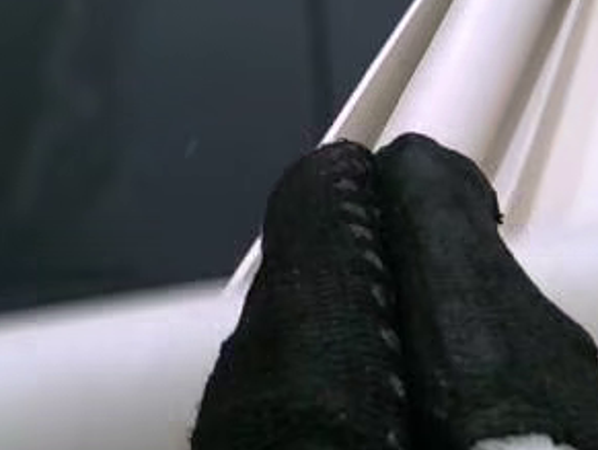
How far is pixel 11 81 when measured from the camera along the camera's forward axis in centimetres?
32.9

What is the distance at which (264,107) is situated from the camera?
0.31m

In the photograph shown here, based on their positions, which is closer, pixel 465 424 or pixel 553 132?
pixel 465 424

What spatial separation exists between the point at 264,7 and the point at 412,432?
1.083 ft

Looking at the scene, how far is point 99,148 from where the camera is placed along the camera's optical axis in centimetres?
29.8

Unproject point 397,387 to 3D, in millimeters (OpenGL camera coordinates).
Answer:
(7, -12, -62)

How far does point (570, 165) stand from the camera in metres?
0.27

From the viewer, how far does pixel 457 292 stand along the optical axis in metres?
0.07

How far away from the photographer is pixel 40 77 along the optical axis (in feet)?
1.09

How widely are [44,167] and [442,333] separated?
251 mm

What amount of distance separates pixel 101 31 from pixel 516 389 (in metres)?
0.33

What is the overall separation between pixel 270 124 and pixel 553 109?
0.336 ft

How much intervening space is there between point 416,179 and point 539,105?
0.22 meters

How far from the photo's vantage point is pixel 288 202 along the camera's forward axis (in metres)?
0.08

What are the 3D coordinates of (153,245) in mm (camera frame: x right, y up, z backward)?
(-46, -6, -263)

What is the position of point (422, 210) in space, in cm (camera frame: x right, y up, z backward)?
(1.1, 0.1, -7.6)

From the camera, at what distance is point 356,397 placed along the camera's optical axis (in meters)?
0.06

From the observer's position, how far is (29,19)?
364mm

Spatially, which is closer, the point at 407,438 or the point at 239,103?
the point at 407,438

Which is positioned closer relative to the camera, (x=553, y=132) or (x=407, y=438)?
(x=407, y=438)

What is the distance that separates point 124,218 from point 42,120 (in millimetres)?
67
